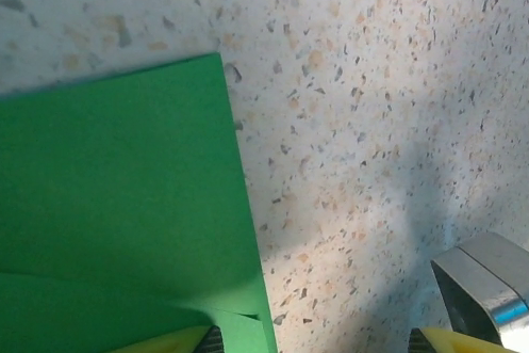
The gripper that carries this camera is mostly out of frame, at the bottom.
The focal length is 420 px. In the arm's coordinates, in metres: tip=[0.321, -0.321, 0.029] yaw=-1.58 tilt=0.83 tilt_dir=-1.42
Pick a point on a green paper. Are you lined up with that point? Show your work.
Green paper: at (106, 185)
Where the gripper would land, going straight down: (263, 313)
Gap right in the picture ≈ -0.031 m
Gap up in the picture ≈ 0.043 m
Picture right, in the arm's axes = (cos(yaw), sin(yaw)) = (cos(-1.58), sin(-1.58)) = (-0.009, -1.000)
Picture up, in the arm's axes = (-sin(yaw), cos(yaw)) = (1.000, -0.009)
Move = gap right × picture right + gap up × picture up = -0.031 × (-0.009, -1.000) + 0.043 × (1.000, -0.009) = (0.043, 0.031) m
Goal = tip + move = (0.321, -0.321) + (0.043, 0.031) = (0.364, -0.290) m
Length of the move = √(0.043² + 0.031²) = 0.053 m
Lined up (within 0.02 m)? 0.053 ≥ 0.02, so no
